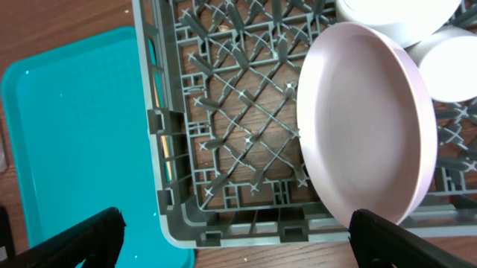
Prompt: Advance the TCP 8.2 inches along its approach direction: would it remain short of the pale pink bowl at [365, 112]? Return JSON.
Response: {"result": false}

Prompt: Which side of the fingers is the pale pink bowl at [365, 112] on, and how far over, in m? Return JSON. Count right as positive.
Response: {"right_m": 0.115}

